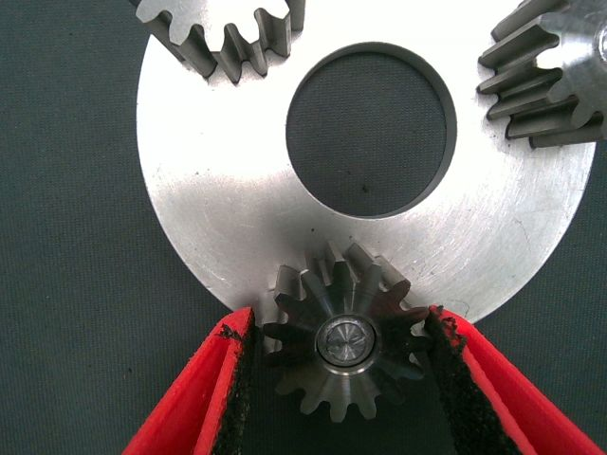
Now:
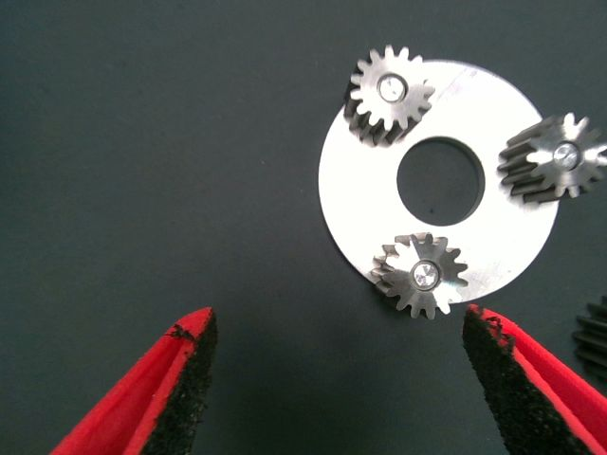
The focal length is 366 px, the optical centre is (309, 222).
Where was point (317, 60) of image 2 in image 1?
out of view
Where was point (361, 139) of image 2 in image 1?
[208, 75]
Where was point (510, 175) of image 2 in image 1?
[503, 102]
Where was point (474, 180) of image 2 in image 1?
[437, 118]
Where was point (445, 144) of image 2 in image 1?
[373, 57]
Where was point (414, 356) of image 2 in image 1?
[367, 428]
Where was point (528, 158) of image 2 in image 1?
[540, 62]
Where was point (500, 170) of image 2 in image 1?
[482, 92]
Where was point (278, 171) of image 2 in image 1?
[72, 161]
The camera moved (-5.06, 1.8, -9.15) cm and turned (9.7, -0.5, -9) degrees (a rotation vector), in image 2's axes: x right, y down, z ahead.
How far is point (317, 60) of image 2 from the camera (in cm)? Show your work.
Match in image 1: out of view, so can't triangulate
Depth by eye: about 20.6 cm
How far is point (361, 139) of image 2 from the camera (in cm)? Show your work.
Match in image 1: (208, 75)
Lens distortion: small
Corrected for the turn = (208, 75) rotated by (-9.7, 0.5, 9) degrees = (235, 130)
Shift in x = 235 - 361 = -126 px
Pixels from centre = 235 - 309 = -74 px
Depth = (focal length * move right - pixels from centre * move ahead) / shift = (366 * (-5.06) - (-74) * (-9.15)) / (-126) = (-1851.96 - 677.1) / (-126) = -2529.06 / (-126) = 20.1 cm
